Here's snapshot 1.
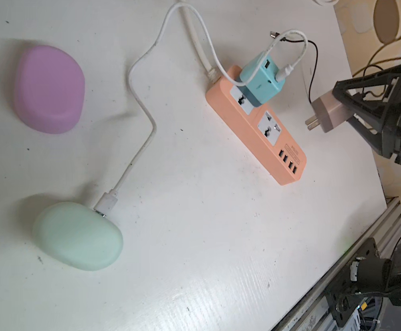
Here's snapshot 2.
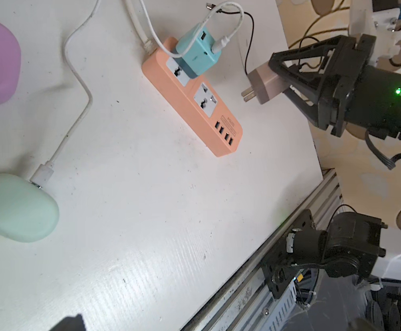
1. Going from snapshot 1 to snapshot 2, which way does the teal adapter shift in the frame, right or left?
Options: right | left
left
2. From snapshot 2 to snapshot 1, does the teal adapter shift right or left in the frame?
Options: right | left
right
